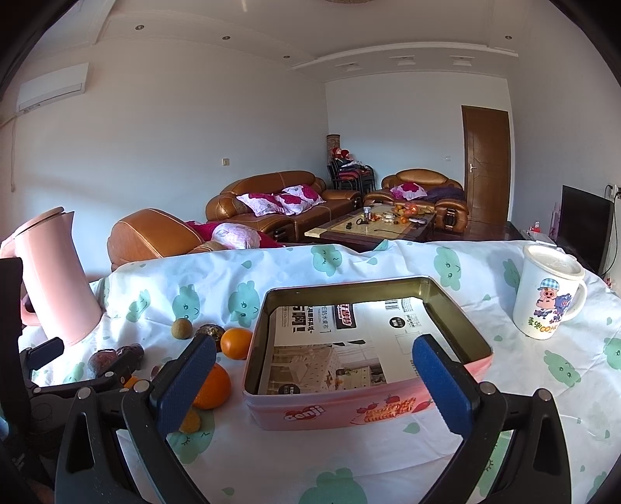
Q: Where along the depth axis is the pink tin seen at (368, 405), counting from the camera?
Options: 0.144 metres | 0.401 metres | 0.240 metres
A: 0.144 metres
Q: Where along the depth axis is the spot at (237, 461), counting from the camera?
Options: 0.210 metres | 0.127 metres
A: 0.127 metres
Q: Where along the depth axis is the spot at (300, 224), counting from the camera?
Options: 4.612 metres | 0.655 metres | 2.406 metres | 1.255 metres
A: 2.406 metres
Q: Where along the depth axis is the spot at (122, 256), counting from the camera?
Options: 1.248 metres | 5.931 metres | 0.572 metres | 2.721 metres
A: 1.248 metres
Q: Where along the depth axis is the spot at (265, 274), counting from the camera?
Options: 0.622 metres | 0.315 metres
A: 0.315 metres
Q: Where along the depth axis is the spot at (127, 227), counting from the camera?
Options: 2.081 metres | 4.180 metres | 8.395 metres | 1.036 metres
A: 1.036 metres
